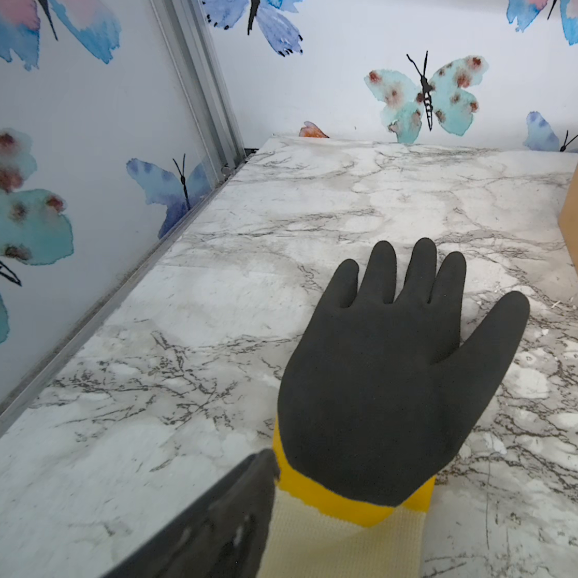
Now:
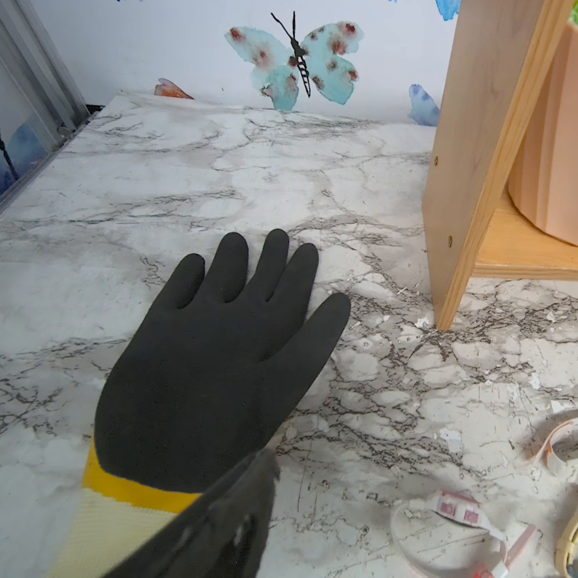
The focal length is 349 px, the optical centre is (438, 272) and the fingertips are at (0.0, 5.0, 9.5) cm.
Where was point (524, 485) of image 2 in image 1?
out of view
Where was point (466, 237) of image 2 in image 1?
out of view
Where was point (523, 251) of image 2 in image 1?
out of view
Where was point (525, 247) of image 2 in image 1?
out of view
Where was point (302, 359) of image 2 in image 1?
[487, 360]
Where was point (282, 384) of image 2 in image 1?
[469, 388]
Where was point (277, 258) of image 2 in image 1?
[428, 265]
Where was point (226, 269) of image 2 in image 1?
[382, 273]
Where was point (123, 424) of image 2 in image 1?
[305, 418]
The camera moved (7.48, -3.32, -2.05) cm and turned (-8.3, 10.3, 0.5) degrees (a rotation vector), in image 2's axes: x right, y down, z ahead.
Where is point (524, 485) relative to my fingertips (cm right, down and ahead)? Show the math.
Same point in image 1: out of view, so can't triangulate
Estimated depth ≈ 23.1 cm
Right of the camera ≈ 5.7 cm
Down from the camera ≈ 13.2 cm
From the fingertips = (right, down, depth) − fingertips = (5.7, 13.2, 23.1) − (0.0, 5.0, 9.5) = (5.7, 8.2, 13.6) cm
If I closed now, would that point be between the fingertips? no
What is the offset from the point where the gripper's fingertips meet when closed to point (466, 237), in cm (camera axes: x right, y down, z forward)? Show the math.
Same point in image 1: out of view, so can't triangulate
Estimated depth ≈ 21.7 cm
Right of the camera ≈ 1.8 cm
Down from the camera ≈ -2.0 cm
From the fingertips = (right, down, depth) − fingertips = (1.8, -2.0, 21.7) − (0.0, 5.0, 9.5) = (1.8, -7.0, 12.2) cm
If I closed now, would that point be between the fingertips? no
